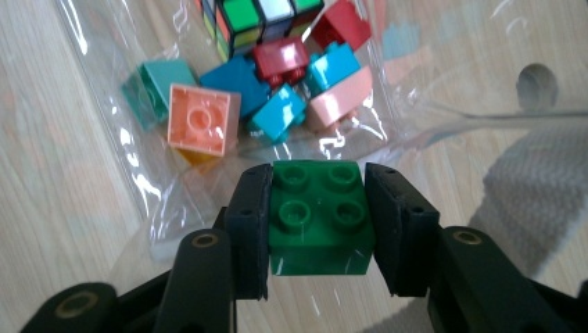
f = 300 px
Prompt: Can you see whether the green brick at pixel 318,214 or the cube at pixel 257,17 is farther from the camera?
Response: the cube

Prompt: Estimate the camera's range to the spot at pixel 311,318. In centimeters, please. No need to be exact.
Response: approx. 23 centimeters

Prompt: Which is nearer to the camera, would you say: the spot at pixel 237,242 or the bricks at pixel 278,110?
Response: the spot at pixel 237,242

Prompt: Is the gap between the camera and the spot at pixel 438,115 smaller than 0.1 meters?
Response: no

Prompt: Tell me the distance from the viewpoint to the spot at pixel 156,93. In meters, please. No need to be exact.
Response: approx. 0.17 meters

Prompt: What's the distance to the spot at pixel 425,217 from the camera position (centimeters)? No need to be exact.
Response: approx. 7 centimeters

